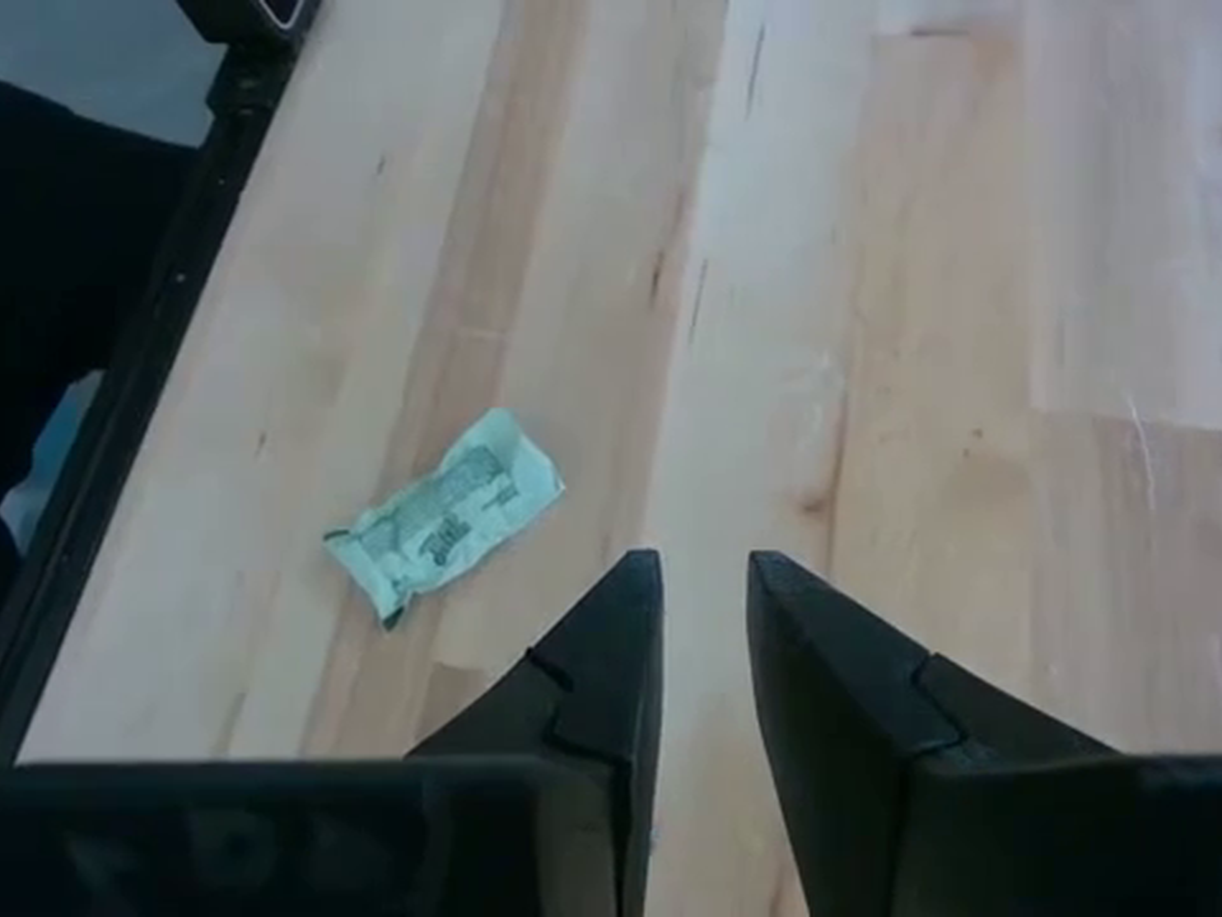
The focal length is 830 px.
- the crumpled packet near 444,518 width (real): 2.6 cm
